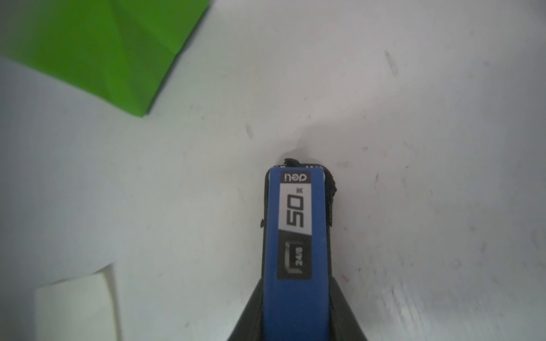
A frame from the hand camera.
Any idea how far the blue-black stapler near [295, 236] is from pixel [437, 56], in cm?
13.8 centimetres
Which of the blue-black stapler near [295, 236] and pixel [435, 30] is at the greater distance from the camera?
Pixel [435, 30]
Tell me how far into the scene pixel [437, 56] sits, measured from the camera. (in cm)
12.0 centimetres
